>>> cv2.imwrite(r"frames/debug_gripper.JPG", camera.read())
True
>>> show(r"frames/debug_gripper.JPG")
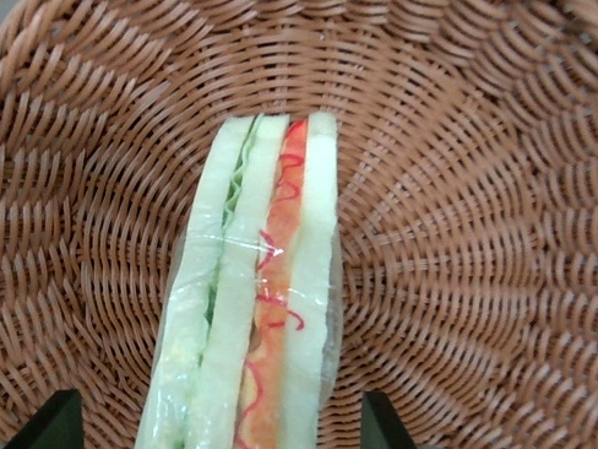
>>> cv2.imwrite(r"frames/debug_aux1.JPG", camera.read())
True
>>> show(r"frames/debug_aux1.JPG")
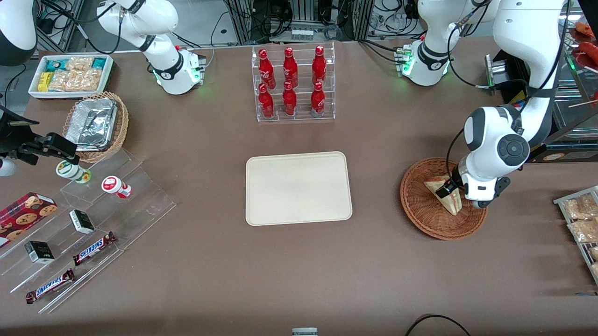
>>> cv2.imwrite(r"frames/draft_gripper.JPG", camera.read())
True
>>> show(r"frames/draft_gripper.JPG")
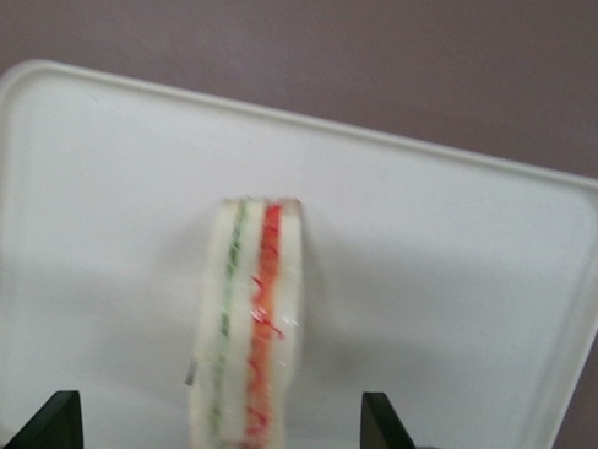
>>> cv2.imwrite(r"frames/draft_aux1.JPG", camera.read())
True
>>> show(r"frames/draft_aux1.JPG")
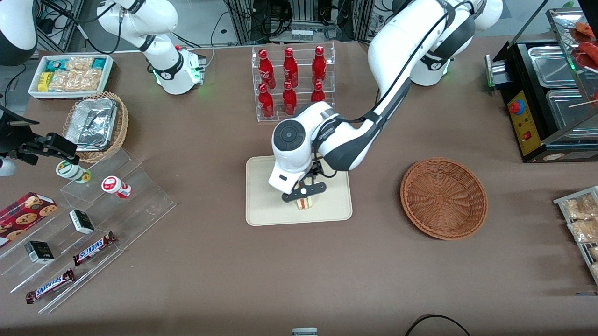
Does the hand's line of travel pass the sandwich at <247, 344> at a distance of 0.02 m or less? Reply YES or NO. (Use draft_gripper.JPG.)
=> YES.
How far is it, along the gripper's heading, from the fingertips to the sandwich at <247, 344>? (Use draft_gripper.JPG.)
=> That'd be 0.069 m.
